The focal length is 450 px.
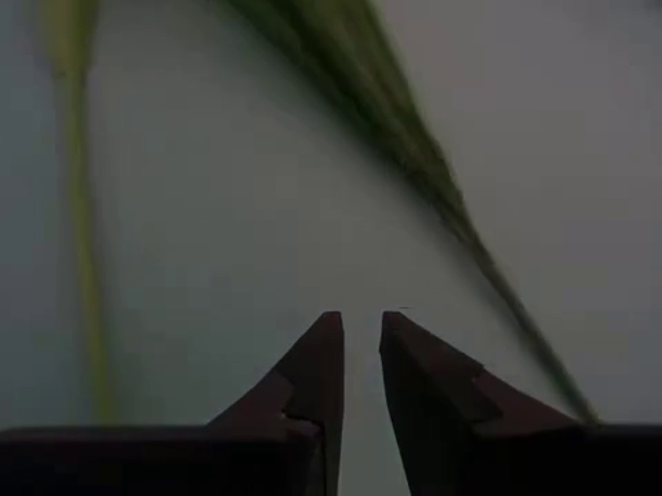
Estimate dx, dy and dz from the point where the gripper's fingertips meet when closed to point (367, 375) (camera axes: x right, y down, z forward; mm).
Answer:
(5, 26, 51)

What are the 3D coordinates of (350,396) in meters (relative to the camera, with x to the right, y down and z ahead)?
(0.007, 0.052, 0.157)

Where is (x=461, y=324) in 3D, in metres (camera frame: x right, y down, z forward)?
(0.052, 0.030, 0.178)

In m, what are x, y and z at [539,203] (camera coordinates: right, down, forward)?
(0.095, -0.020, 0.204)

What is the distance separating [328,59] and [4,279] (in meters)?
0.131

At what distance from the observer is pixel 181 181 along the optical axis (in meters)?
0.150

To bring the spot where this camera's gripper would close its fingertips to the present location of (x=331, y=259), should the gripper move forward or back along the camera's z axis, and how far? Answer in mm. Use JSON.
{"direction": "forward", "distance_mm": 54}

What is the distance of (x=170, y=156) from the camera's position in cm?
15.0

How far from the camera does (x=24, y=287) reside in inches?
5.03

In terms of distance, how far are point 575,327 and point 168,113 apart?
0.188 meters

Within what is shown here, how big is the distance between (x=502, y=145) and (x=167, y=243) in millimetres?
150

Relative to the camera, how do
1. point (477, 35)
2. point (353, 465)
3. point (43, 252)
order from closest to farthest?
1. point (43, 252)
2. point (353, 465)
3. point (477, 35)

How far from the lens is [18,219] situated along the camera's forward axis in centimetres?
13.1

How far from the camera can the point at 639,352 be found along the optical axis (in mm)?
208

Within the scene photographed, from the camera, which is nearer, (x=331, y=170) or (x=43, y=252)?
(x=43, y=252)

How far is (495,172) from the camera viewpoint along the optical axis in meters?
0.198

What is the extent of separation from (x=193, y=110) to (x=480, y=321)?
0.446 feet

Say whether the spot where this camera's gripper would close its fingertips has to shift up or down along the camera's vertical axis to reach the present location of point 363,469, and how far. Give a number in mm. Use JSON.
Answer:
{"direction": "down", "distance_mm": 56}

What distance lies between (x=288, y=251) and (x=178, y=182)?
4.4 cm

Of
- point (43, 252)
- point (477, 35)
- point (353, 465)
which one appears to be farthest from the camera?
point (477, 35)

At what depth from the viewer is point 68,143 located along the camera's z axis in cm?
13.9

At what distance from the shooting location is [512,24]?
0.219m

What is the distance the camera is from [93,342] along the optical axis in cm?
13.2

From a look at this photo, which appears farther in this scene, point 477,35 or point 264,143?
point 477,35

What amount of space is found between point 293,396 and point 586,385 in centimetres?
17.9

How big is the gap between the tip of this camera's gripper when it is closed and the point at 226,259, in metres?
0.062
